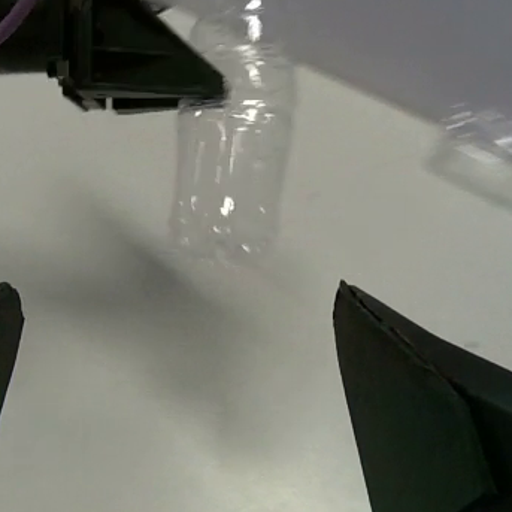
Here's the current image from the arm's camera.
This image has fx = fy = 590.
L/R of the bottle seen at x=233, y=139 w.r.t. gripper	right
the bottle seen at x=233, y=139 forward distance from tips along the approach axis	17.4cm
